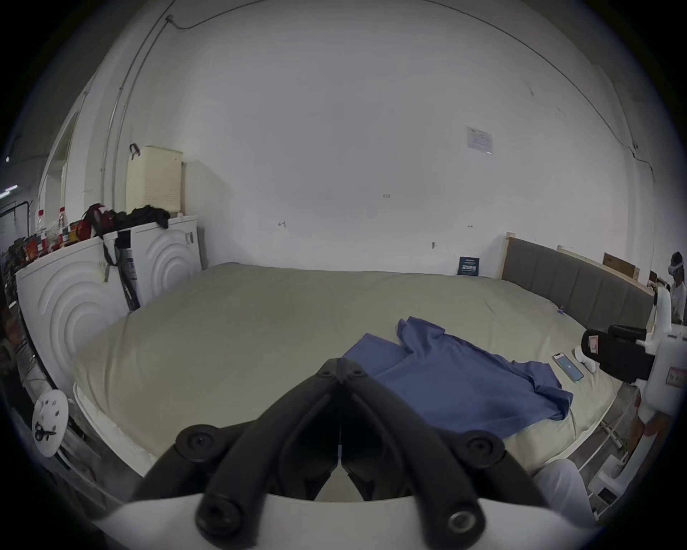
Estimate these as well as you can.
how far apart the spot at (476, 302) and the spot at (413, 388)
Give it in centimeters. 63.5 centimeters
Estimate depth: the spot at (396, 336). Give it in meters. 0.576 meters
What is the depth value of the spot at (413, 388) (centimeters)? 38.7 centimeters
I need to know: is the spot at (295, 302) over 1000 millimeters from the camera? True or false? False
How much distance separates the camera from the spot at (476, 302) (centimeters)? 80.7 centimeters
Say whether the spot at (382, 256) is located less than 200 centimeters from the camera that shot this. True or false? True
